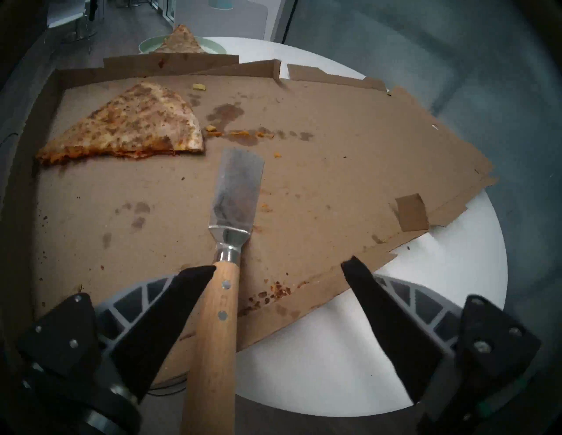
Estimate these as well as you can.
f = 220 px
Need depth of the point at (366,79) from the camera.
(A) 281 millimeters (B) 606 millimeters (C) 130 millimeters
(B)
depth of the point at (337,402)
(A) 322 millimeters (B) 150 millimeters
(B)
Which has the larger depth value, the point at (240,53) or the point at (136,110)?
(A) the point at (240,53) (B) the point at (136,110)
(A)
Length of the straight line joining the point at (326,130) and the point at (164,89)?
(A) 270 millimeters (B) 137 millimeters (C) 70 millimeters (D) 530 millimeters
(A)
Are the camera and the point at (326,130) separated by more than 730 millimeters?
(A) Yes (B) No
(B)
What is the depth value of the point at (164,89)?
(A) 61 millimeters (B) 132 millimeters (C) 286 millimeters (D) 28 millimeters
(C)
